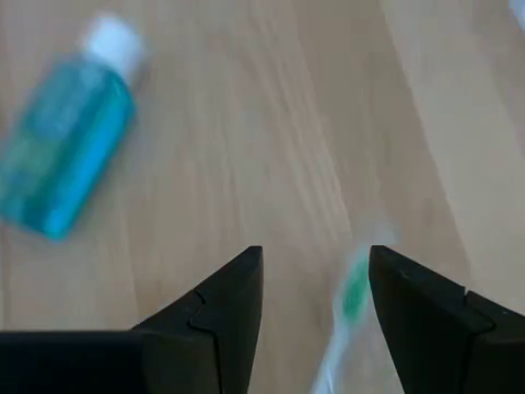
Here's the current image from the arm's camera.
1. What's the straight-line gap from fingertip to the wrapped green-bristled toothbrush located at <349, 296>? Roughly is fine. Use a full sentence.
The wrapped green-bristled toothbrush located at <349, 296> lies roughly 5 centimeters from the fingertips.
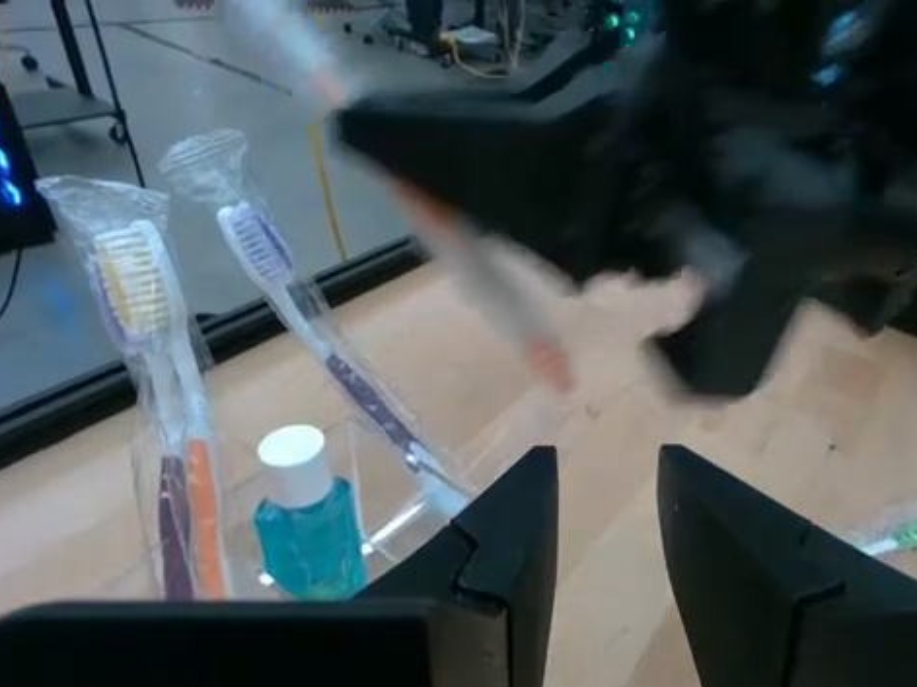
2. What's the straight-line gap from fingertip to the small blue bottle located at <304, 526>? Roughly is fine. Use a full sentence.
The small blue bottle located at <304, 526> lies roughly 16 centimeters from the fingertips.
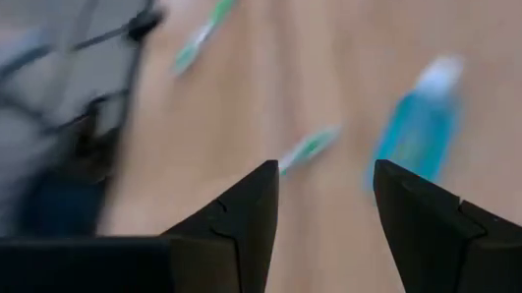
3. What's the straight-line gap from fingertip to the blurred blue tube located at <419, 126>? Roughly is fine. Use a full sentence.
The blurred blue tube located at <419, 126> lies roughly 11 centimeters from the fingertips.
